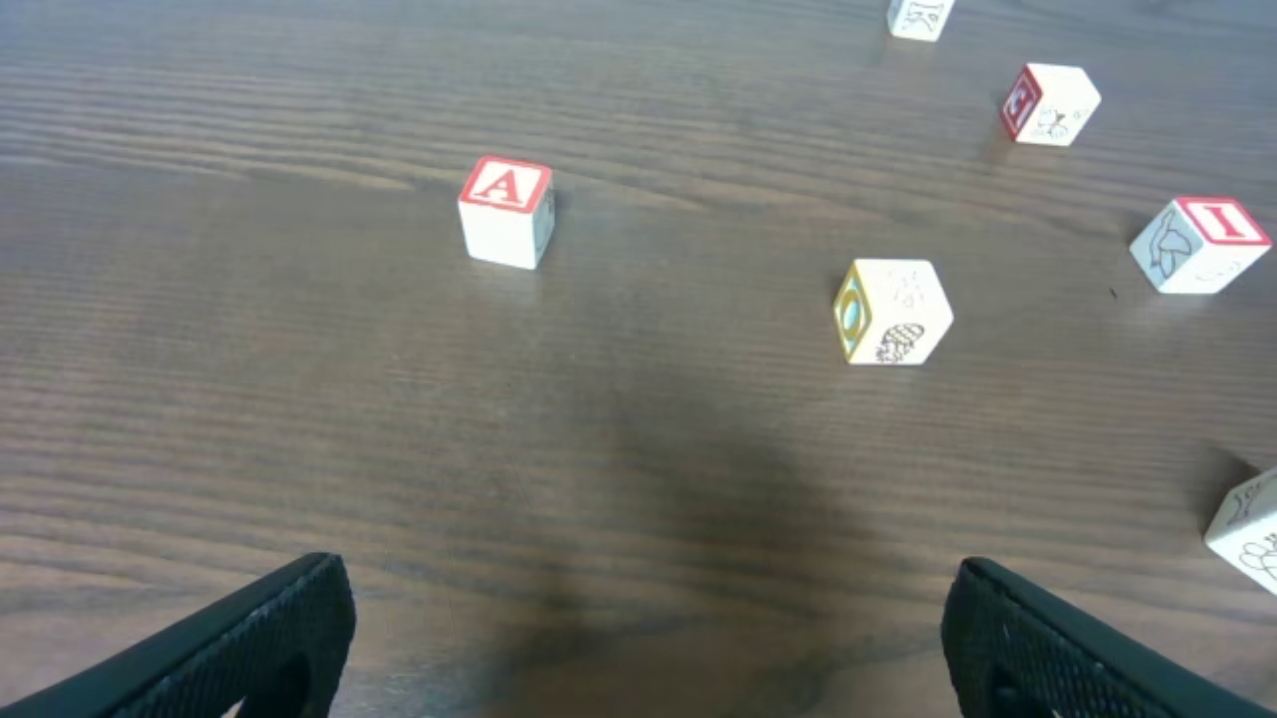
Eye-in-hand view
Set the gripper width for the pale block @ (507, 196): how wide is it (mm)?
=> 39 mm
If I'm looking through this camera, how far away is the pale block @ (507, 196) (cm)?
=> 25.1 cm
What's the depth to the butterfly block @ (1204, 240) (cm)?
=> 26.7 cm
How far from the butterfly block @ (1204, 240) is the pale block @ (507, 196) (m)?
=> 0.287 m
